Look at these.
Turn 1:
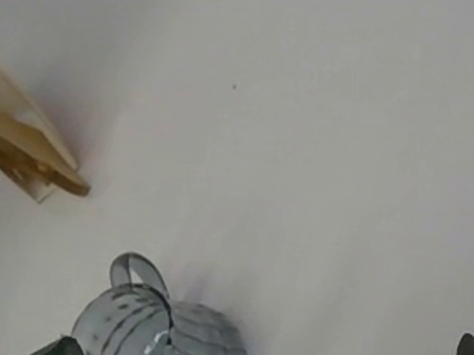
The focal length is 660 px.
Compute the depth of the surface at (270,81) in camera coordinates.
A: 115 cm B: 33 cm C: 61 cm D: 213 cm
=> C: 61 cm
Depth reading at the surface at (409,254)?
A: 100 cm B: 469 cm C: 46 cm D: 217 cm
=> C: 46 cm
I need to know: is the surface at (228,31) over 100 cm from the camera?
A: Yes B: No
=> B: No
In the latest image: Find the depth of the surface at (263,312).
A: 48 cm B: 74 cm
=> A: 48 cm
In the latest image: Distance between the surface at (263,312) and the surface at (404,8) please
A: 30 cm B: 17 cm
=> A: 30 cm
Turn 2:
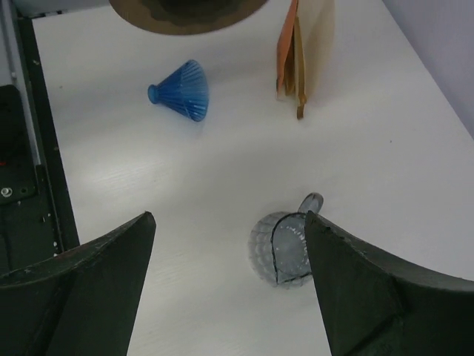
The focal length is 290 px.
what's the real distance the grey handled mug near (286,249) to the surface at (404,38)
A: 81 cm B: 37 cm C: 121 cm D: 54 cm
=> D: 54 cm
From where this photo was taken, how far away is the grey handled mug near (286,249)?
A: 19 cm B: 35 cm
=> B: 35 cm
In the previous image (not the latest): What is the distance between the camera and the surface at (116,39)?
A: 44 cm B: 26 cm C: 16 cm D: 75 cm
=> D: 75 cm
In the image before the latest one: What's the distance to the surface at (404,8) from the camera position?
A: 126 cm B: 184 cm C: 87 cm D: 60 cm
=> D: 60 cm
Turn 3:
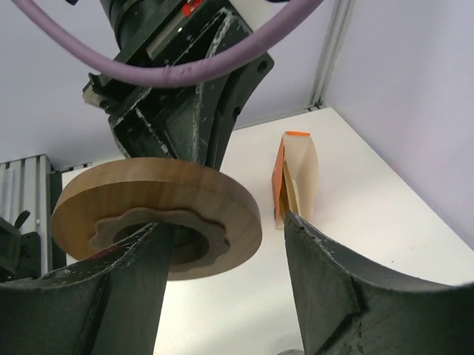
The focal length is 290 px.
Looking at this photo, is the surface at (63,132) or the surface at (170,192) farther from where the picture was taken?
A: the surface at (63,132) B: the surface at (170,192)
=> A: the surface at (63,132)
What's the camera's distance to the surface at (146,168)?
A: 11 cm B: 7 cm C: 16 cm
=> A: 11 cm
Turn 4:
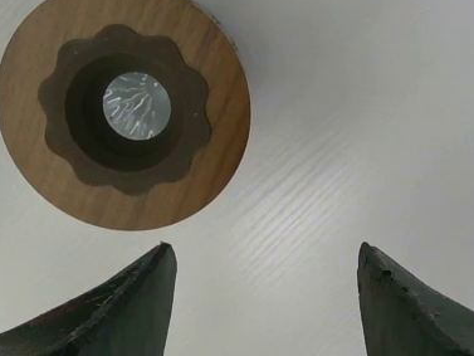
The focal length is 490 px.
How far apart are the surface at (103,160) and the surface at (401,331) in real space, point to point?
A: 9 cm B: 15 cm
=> B: 15 cm
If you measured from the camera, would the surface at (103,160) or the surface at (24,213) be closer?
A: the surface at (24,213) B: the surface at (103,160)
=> B: the surface at (103,160)
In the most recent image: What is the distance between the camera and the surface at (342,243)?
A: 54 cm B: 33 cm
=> B: 33 cm
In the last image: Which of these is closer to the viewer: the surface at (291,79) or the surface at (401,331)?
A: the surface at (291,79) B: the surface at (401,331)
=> B: the surface at (401,331)
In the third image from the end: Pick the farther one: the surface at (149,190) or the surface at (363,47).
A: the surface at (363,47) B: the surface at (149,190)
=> A: the surface at (363,47)
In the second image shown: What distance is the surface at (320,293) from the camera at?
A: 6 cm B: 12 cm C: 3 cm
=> B: 12 cm
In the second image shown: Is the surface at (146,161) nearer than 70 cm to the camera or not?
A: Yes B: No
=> A: Yes
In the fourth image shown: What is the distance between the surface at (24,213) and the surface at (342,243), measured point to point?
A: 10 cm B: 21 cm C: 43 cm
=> B: 21 cm
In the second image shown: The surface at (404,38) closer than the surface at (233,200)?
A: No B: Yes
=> A: No
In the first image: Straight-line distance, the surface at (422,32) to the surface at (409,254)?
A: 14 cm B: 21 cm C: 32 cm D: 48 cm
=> B: 21 cm
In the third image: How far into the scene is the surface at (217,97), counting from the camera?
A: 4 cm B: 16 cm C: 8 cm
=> B: 16 cm
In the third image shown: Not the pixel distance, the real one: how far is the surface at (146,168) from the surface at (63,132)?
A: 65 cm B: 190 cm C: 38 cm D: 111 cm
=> A: 65 cm
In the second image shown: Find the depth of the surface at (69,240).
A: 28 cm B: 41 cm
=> B: 41 cm
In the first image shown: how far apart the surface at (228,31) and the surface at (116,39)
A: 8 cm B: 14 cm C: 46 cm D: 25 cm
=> B: 14 cm
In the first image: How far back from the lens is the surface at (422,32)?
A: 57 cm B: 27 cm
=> A: 57 cm
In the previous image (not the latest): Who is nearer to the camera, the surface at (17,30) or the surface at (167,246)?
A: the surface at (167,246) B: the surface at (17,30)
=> A: the surface at (167,246)
